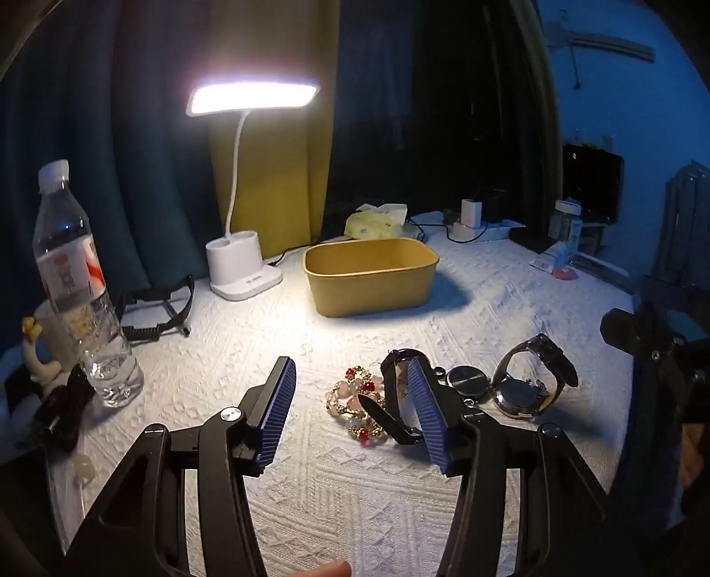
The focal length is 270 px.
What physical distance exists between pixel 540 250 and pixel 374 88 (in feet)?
2.52

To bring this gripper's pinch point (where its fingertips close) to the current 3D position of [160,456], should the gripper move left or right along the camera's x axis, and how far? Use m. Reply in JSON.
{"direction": "left", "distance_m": 0.054}

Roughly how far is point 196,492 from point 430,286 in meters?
0.32

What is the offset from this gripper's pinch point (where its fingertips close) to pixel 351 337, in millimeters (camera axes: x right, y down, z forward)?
(0, 15, 153)

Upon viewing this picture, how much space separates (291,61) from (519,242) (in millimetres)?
577

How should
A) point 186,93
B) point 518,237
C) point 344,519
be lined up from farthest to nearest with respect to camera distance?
point 518,237 > point 186,93 > point 344,519

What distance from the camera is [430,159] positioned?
2.999 ft

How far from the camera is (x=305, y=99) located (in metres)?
0.27

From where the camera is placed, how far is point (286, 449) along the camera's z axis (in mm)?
164

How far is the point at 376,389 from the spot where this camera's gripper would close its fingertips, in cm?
9.6

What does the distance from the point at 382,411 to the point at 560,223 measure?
1.887 ft

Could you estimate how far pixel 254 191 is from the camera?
1.413 ft

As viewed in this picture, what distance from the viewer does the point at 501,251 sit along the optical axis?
48.3cm

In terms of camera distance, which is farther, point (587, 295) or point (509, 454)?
point (587, 295)

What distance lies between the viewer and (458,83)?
0.86 metres

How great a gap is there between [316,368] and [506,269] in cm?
35.7

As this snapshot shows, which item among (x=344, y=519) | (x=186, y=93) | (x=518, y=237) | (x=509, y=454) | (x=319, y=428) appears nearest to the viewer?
(x=509, y=454)

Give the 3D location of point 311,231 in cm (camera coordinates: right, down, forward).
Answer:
(-8.4, -12.3, 55.9)

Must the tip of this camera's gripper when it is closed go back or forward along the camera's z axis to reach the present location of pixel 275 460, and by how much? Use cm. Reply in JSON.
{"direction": "forward", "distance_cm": 2.5}

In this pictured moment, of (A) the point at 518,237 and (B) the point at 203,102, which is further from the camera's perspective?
(A) the point at 518,237

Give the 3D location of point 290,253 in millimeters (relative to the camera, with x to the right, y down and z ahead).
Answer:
(-120, -72, 522)

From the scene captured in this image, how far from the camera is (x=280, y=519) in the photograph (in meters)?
0.12

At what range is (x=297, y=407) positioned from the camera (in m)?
0.20

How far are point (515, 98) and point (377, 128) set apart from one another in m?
0.64

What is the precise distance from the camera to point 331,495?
0.437 feet

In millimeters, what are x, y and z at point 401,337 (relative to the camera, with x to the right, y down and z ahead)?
(52, 48, 280)

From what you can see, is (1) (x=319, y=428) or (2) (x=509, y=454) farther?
(1) (x=319, y=428)
